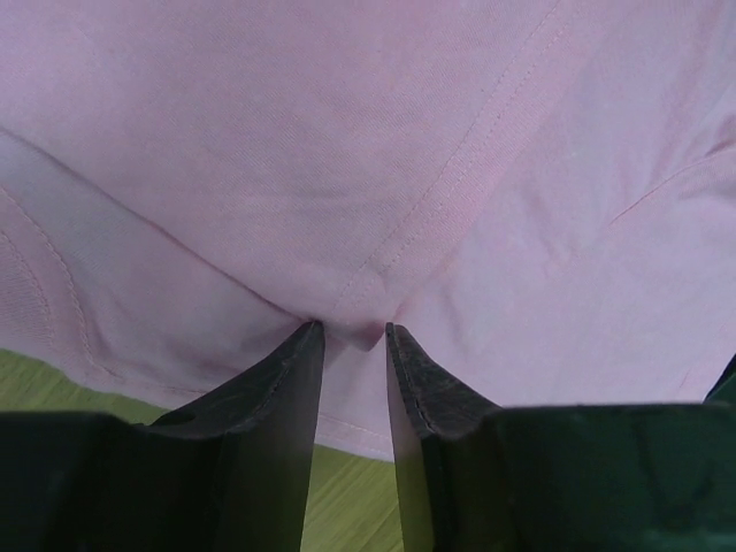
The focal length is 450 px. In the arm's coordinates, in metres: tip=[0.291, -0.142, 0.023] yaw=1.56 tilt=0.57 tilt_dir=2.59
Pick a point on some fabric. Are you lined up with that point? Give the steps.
Fabric: pixel (497, 177)
Spot straight below the gripper: (347, 321)
Offset right in the image ≈ 0.055 m
Offset up in the image ≈ 0.046 m
Image right, in the arm's axes = (cos(yaw), sin(yaw)) = (cos(1.56), sin(1.56)) = (0.011, 1.000)
Image up, in the arm's axes = (-sin(yaw), cos(yaw)) = (-1.000, 0.011)
Move = offset right × image right + offset up × image up = 0.055 × (0.011, 1.000) + 0.046 × (-1.000, 0.011) = (-0.045, 0.056) m
Target = tip + move = (0.291, -0.142) + (-0.045, 0.056) = (0.246, -0.086) m
Length of the move = √((-0.045)² + 0.056²) = 0.072 m
Lined up (within 0.02 m)? 0.072 ≥ 0.02, so no
